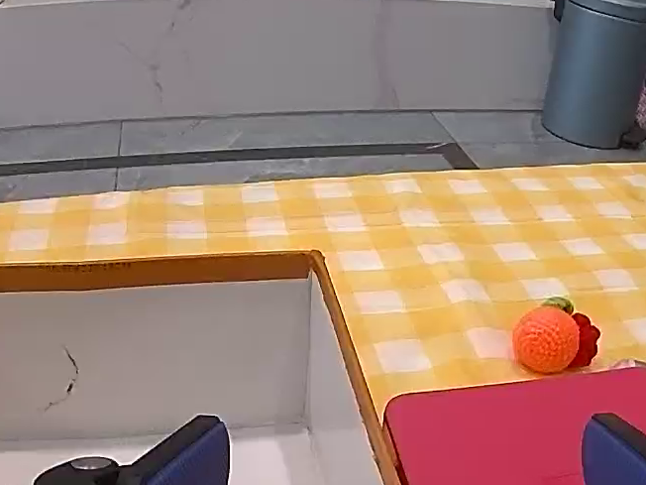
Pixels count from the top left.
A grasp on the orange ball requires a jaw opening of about 4 centimeters.
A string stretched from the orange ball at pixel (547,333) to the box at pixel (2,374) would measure 31 centimeters.
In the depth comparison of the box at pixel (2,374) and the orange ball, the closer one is the box.
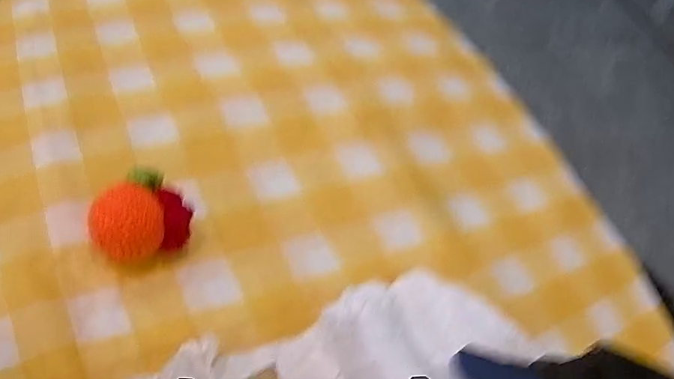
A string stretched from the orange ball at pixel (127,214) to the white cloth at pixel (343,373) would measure 13 centimeters.
